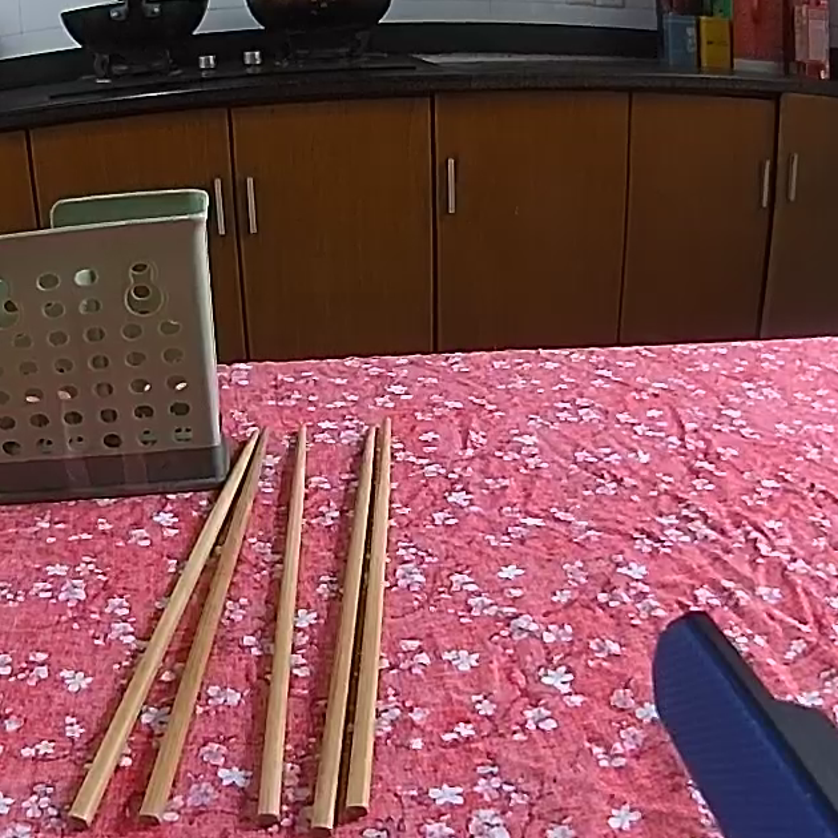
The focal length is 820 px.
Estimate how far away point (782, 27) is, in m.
1.628
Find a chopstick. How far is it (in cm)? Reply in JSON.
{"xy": [246, 495], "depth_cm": 41.0}
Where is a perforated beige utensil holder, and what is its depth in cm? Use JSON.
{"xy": [84, 322], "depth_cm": 38.0}
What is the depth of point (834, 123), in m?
1.554
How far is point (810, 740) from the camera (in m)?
0.073
